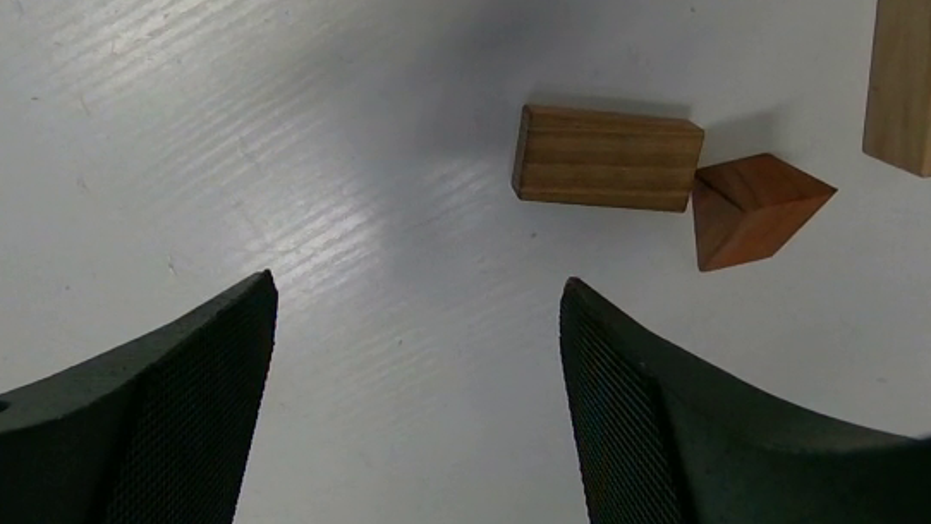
1. I'm curious how long the brown block at (607, 157) is. Use mm. Reply in plain English.
In the real world, the longest dimension of the brown block at (607, 157) is about 61 millimetres.
2. For my lab report, what is the width of the brown block at (607, 157)? Use mm. Reply in plain English.
In reality, the brown block at (607, 157) is 33 millimetres wide.
3. The reddish wedge at (758, 207) width? Use mm. Reply in plain English.
The reddish wedge at (758, 207) measures 48 millimetres across.
4. Estimate depth: the reddish wedge at (758, 207). Use mm. Reply in plain English.
Looking through the camera, the reddish wedge at (758, 207) is about 203 millimetres away.
5. Estimate the distance between the camera and the brown block at (607, 157). Use mm. Reply in plain English.
From the lens, the brown block at (607, 157) is about 220 millimetres away.
